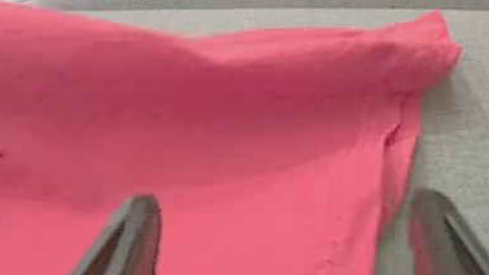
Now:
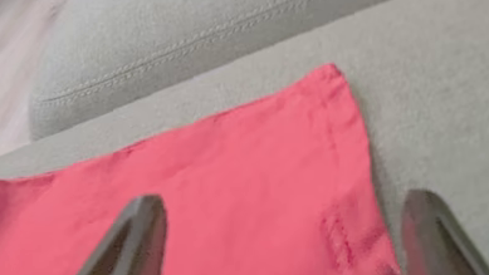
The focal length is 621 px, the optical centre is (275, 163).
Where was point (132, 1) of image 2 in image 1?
out of view
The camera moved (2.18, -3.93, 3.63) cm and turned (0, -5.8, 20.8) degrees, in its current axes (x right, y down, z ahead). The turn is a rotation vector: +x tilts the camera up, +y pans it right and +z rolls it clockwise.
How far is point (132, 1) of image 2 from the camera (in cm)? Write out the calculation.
In image 1: out of view, so can't triangulate
Depth ≈ 54.8 cm
